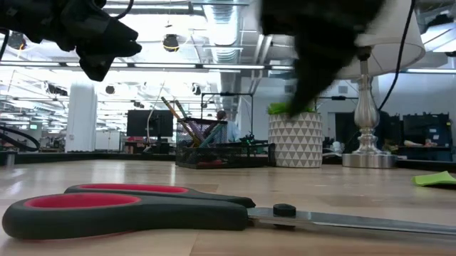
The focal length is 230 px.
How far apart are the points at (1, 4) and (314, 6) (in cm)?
36.6
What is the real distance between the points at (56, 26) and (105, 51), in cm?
5.8
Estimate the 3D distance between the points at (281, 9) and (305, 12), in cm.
2.5
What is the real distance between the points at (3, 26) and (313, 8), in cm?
38.7
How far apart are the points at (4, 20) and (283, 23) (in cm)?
34.8
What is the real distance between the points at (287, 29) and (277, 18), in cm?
2.5
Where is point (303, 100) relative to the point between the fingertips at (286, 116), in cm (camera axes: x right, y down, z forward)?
1.2, -1.4, -1.8
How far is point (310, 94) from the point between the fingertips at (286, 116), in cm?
3.4
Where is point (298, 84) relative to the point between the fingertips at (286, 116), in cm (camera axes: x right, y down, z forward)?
0.7, -3.0, -1.9
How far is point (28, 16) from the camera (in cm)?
28.7
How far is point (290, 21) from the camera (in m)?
0.255
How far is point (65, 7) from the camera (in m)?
0.268
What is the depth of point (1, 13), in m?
0.288
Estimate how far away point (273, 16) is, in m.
0.249
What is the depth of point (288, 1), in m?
0.231
